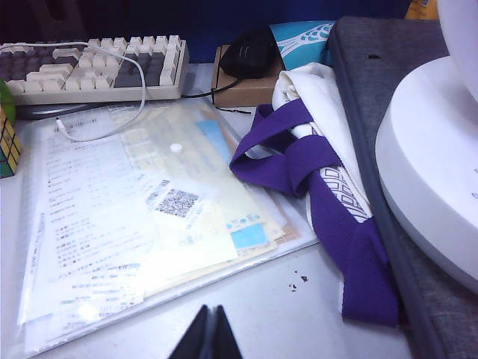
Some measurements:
How far across, left or right, is the purple-strapped bag seen at (321, 179) from the jaws? Use a full sentence. Answer: The left/right gap between the gripper fingers and the purple-strapped bag seen at (321, 179) measures 0.066 meters right.
How far across, left or right, is the papers seen at (82, 179) from the jaws? Use a full sentence. Answer: The left/right gap between the gripper fingers and the papers seen at (82, 179) measures 0.149 meters left.
How far across, left or right, is the plastic document folder seen at (127, 224) from the jaws? Use a full sentence. Answer: The left/right gap between the gripper fingers and the plastic document folder seen at (127, 224) measures 0.088 meters left.
What's the depth of the plastic document folder seen at (127, 224) in this frame? Use a full sentence. Answer: Looking through the camera, the plastic document folder seen at (127, 224) is about 0.276 meters away.
Please report the distance between the lens and the papers seen at (82, 179). Use a full sentence. Answer: The camera sees the papers seen at (82, 179) at a depth of 0.325 meters.
